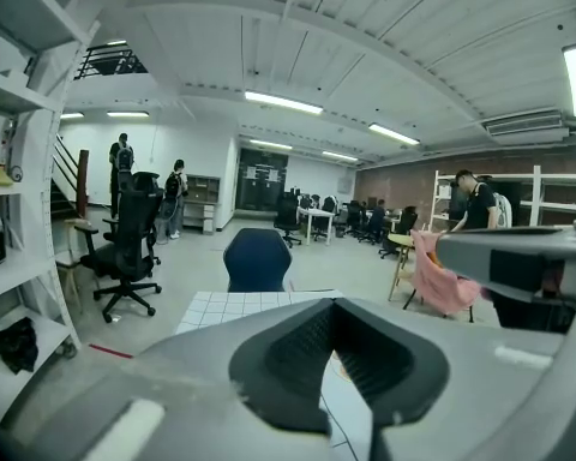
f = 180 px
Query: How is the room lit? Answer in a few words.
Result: By bright ceiling strip lights
Query: Find the distance between the checked cloth near (239, 310) and the surface at (371, 73).
Result: It comes to 2.77 m.
Query: Can you tell me whether the surface at (180, 78) or the checked cloth near (239, 310) is closer to the camera?
Result: The checked cloth near (239, 310) is closer to the camera.
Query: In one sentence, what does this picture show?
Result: A wide-angle view from a gripper shows a large indoor workspace with office chairs, desks, shelves and several people.
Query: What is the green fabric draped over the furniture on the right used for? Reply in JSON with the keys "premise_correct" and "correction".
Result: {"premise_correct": false, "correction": "The fabric draped on the right is pink, not green, and the photo doesn't make its use clear."}
